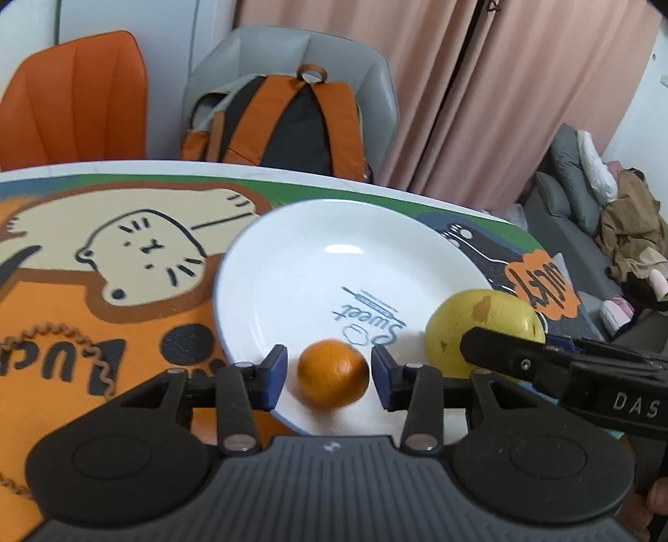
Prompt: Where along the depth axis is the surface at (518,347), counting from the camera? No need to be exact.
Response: Roughly 11 cm.

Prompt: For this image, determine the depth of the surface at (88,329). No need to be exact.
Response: About 17 cm.

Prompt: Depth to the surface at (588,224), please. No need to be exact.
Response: Estimated at 138 cm.

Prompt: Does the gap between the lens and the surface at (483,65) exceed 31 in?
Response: Yes

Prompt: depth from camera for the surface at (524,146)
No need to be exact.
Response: 145 cm or so.

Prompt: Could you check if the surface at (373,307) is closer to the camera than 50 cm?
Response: Yes

